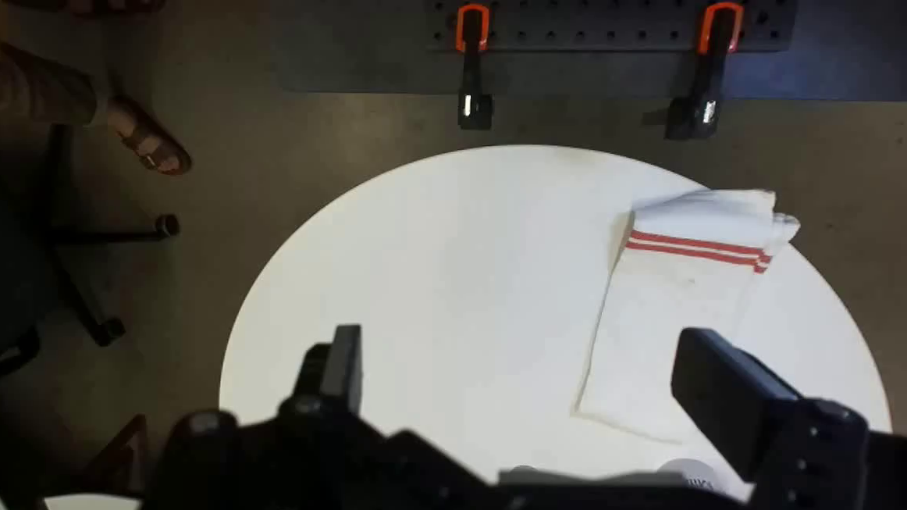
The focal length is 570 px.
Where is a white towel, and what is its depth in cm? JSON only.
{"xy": [707, 237], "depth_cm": 63.6}
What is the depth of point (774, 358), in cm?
68.6
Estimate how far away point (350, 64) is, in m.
0.59
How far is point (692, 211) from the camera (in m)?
0.64
